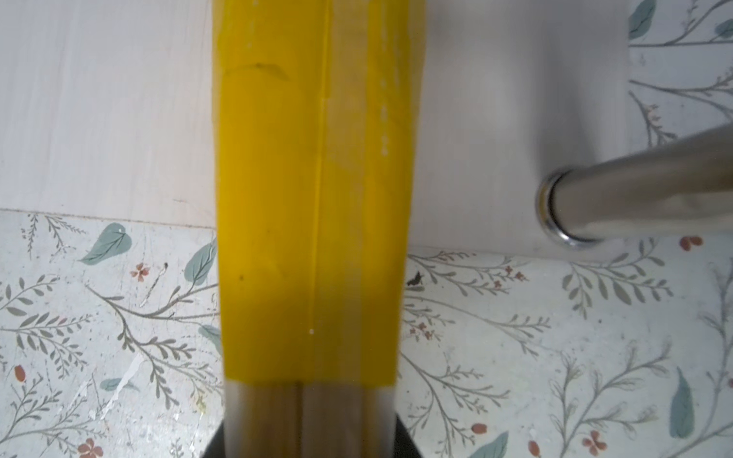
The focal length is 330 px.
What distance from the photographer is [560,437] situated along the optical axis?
0.21 metres

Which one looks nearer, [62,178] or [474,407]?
[62,178]

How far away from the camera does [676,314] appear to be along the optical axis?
0.723 feet

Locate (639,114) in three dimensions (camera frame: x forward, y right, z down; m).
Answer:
(0.222, 0.160, -0.065)

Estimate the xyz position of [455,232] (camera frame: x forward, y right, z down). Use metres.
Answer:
(0.140, 0.034, 0.001)

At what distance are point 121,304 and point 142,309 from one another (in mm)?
14

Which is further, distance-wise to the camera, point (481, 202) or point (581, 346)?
point (581, 346)

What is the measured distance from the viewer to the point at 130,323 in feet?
0.58

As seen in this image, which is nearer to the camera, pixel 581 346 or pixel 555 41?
pixel 555 41

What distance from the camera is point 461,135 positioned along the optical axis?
141 millimetres

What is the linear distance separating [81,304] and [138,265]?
0.134ft

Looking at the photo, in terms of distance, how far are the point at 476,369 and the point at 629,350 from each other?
8.6 centimetres

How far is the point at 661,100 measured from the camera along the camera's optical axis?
224mm

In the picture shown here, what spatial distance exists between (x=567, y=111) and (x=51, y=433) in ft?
1.02

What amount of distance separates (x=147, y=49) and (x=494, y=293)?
0.713ft

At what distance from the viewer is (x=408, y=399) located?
200mm

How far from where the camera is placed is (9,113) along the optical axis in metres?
0.12

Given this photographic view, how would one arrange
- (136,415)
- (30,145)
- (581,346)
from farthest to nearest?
(581,346)
(136,415)
(30,145)

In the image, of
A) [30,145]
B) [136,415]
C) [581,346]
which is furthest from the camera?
[581,346]

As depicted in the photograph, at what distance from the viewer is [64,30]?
12.2cm

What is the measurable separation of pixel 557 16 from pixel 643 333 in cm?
17.3

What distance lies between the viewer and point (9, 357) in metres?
0.17

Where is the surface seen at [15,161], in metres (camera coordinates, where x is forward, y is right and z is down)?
(0.118, -0.154, -0.027)
